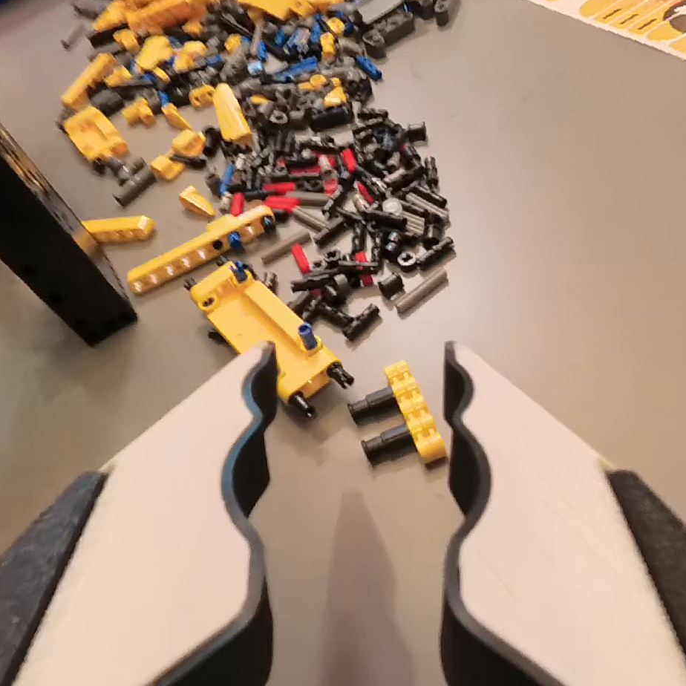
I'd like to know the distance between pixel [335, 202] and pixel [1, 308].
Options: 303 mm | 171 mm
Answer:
171 mm
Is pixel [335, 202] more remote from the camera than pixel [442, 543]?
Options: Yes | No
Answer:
Yes
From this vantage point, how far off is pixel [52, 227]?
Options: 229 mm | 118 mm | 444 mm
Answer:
229 mm
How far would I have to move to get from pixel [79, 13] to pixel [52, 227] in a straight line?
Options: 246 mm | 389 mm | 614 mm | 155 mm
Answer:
389 mm
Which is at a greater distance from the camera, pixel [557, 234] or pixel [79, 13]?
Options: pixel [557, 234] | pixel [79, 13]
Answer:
pixel [79, 13]
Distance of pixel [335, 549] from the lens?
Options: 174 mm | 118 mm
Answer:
174 mm
